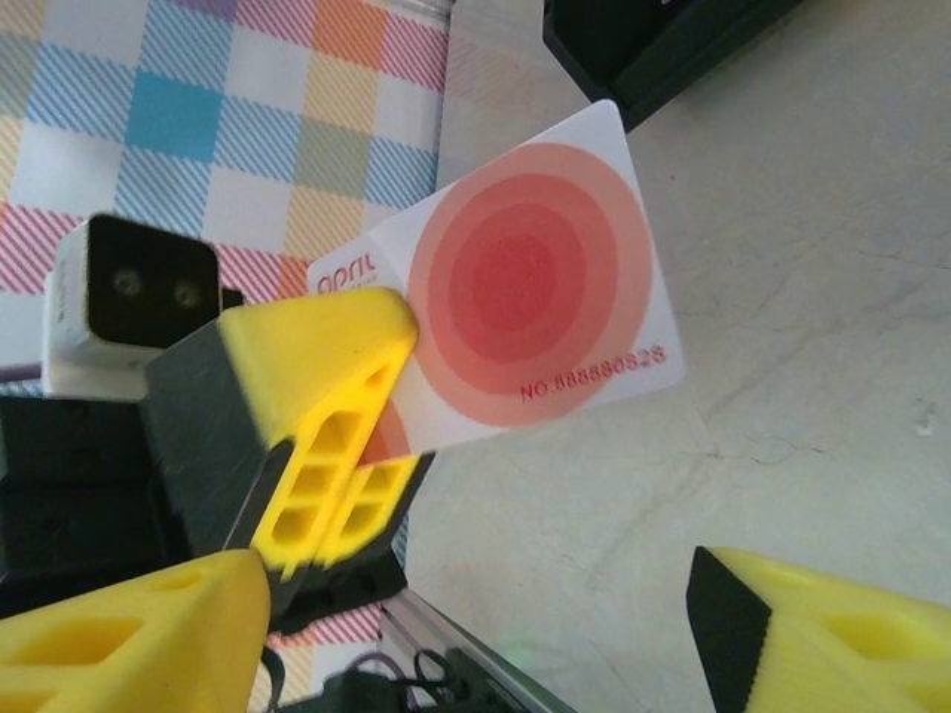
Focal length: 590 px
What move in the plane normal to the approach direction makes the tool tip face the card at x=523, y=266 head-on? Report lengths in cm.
right by 0.9, up by 4.0

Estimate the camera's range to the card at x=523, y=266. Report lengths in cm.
10.9

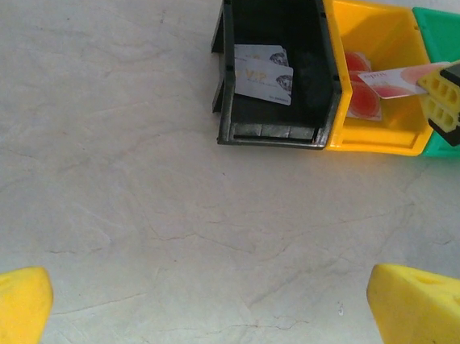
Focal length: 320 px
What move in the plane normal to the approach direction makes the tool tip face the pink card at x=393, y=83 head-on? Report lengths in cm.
right by 17.5, up by 1.0

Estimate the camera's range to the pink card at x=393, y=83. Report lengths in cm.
29.5

